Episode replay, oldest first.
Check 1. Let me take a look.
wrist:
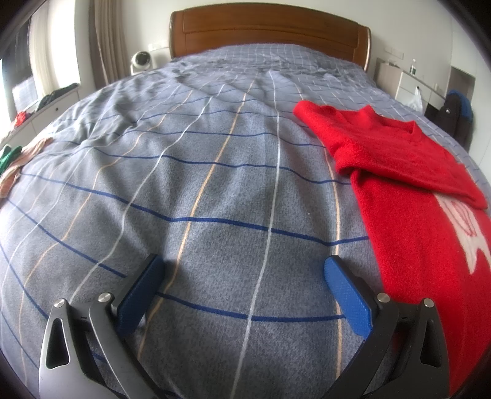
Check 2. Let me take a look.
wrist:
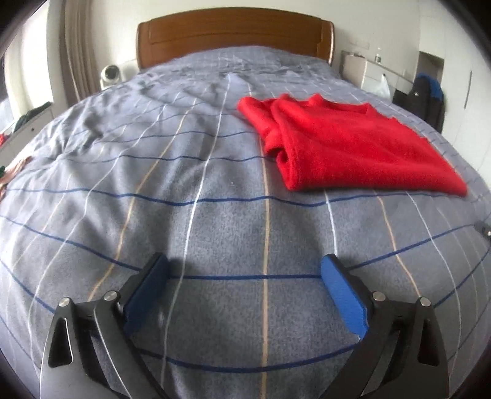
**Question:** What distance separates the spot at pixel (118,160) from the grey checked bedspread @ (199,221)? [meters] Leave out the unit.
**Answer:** 0.124

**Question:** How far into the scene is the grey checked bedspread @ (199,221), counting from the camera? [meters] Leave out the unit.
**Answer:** 0.109

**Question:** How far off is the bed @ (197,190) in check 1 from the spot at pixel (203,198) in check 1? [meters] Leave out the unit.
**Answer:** 0.009

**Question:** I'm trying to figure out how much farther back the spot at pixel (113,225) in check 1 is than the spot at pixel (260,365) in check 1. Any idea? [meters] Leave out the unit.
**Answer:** 0.039

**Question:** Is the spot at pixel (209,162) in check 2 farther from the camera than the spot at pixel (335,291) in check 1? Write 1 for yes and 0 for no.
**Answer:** 1

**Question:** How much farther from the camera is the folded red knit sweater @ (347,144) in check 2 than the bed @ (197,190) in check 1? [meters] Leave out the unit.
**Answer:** 0.043

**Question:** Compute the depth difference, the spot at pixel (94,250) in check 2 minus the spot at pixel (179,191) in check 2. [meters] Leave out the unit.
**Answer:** -0.038

